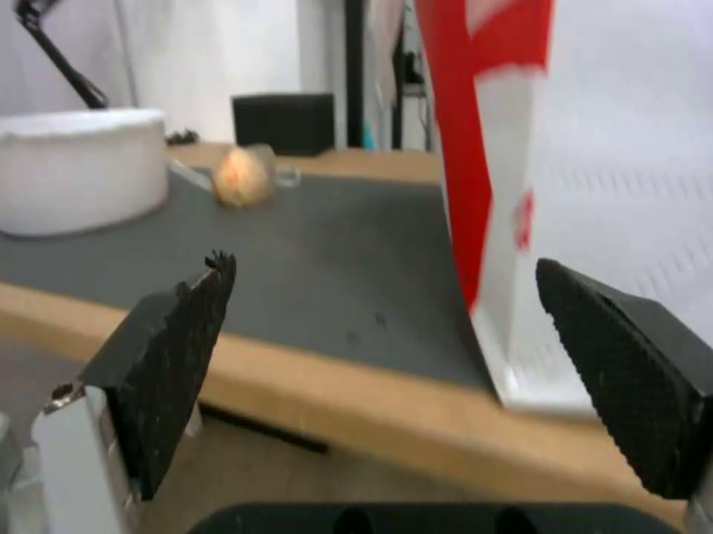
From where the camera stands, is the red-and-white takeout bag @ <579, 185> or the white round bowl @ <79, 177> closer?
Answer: the red-and-white takeout bag
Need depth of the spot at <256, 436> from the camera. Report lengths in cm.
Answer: 137.5 centimetres
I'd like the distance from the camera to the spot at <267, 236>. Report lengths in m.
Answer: 0.432 metres
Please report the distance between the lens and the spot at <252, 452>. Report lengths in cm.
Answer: 133.1 centimetres
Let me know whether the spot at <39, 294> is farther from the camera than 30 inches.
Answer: no
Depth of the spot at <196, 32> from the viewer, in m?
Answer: 0.939 metres
